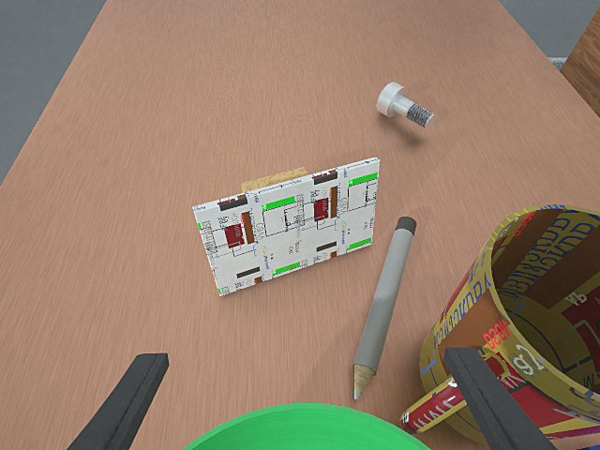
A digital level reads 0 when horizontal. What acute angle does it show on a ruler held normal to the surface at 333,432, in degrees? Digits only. 22
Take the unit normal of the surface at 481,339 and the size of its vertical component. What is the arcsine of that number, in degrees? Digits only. 3
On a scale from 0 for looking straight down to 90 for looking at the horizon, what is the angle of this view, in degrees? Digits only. 37
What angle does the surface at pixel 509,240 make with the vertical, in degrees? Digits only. 2
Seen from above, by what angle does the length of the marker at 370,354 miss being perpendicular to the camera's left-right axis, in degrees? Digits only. 20
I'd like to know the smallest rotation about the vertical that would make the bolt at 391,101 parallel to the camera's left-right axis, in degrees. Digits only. 45
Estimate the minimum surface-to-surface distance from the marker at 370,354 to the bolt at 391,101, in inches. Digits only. 4
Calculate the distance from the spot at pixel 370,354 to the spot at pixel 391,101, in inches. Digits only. 9
